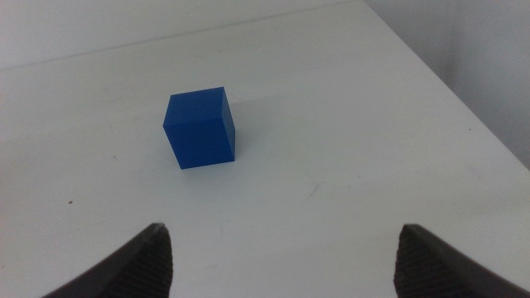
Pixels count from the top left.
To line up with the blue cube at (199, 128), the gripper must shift left.
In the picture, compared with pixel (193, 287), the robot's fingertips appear higher.
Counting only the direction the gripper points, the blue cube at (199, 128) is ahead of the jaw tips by 7.9 in.
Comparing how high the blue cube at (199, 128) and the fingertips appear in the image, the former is higher.
